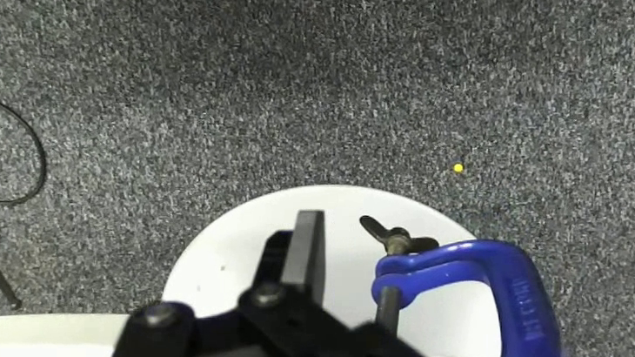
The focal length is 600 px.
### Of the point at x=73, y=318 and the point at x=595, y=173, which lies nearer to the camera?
The point at x=73, y=318

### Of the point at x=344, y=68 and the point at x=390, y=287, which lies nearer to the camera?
The point at x=390, y=287

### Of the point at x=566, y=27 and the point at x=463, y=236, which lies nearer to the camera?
The point at x=566, y=27

